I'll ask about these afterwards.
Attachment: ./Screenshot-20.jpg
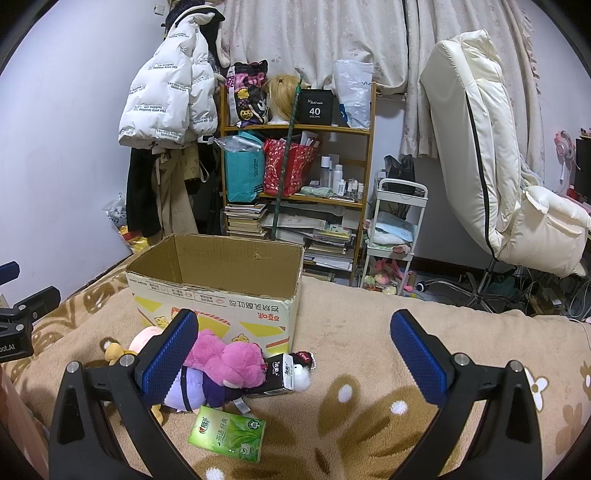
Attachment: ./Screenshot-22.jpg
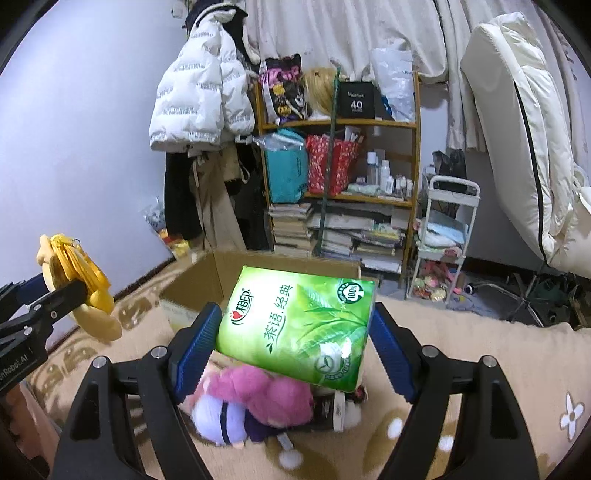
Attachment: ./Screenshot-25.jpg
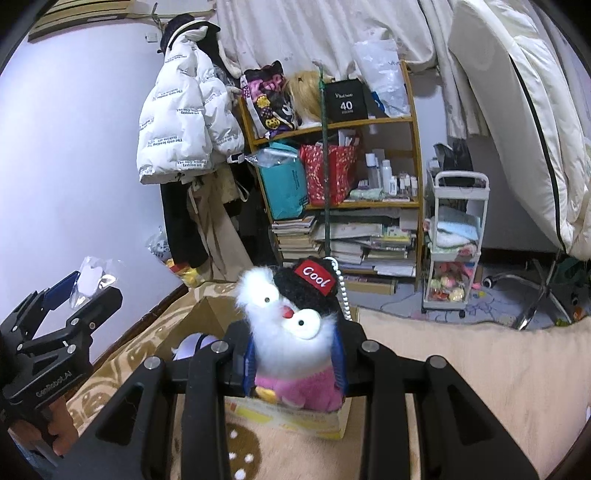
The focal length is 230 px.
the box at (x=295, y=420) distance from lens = 175 millimeters
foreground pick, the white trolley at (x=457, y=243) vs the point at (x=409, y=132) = the white trolley at (x=457, y=243)
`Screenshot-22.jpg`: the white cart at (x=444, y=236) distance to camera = 709 millimeters
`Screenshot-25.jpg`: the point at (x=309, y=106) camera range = 797 millimeters
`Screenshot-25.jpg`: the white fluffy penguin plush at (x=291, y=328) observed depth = 93 millimeters
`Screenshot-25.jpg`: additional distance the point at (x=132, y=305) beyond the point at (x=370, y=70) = 363 millimeters
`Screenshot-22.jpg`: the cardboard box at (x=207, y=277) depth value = 358 millimeters
